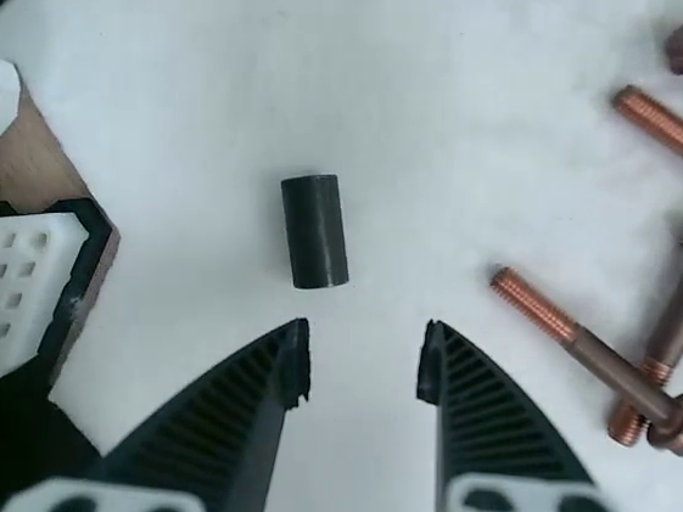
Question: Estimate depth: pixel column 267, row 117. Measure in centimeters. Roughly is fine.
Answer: 19

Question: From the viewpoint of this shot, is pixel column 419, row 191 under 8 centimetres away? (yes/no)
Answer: No.

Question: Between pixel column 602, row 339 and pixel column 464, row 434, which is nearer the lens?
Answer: pixel column 464, row 434

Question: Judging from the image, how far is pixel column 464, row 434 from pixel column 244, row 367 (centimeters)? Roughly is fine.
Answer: 5

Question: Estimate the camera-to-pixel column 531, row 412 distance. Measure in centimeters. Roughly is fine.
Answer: 9

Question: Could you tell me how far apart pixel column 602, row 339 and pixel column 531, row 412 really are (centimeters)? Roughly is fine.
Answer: 11

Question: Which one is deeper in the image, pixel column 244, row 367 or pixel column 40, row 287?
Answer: pixel column 40, row 287

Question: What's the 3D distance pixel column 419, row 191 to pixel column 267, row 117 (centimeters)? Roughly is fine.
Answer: 6

